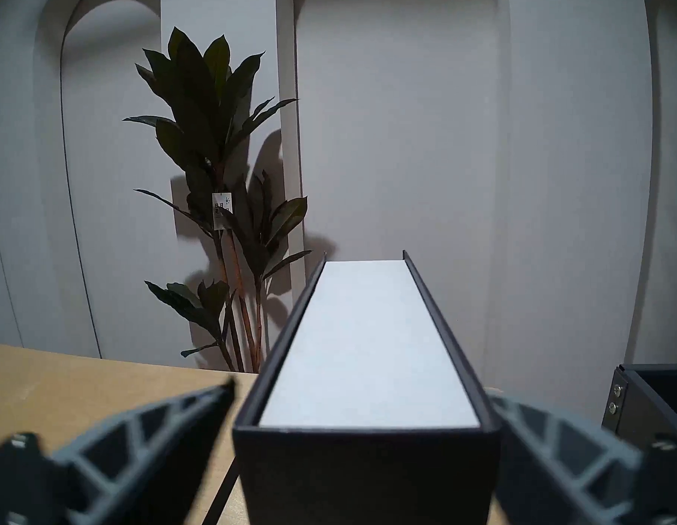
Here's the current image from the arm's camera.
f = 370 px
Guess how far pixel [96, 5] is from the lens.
1.58m
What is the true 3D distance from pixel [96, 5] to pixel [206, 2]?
0.82m
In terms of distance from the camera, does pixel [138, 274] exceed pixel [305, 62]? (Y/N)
Y
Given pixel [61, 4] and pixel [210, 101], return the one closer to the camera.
Pixel [210, 101]
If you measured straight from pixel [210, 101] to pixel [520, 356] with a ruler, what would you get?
1.39m
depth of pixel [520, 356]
1.31m
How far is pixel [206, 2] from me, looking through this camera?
1.29m
